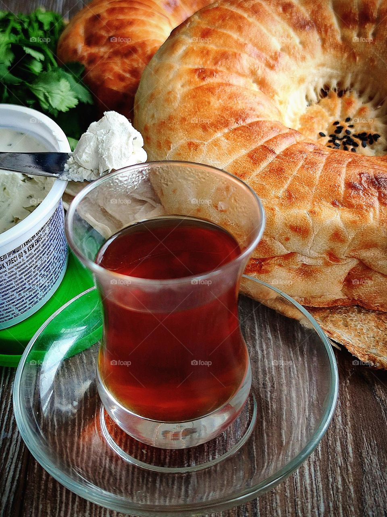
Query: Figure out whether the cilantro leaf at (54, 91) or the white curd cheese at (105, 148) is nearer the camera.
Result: the white curd cheese
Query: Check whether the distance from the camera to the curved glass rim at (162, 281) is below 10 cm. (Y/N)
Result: N
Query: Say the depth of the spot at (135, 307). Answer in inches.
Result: 10.6 in
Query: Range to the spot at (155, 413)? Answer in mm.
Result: 289 mm
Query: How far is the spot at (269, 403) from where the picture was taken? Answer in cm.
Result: 30.7 cm
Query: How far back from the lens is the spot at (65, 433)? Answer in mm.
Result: 295 mm
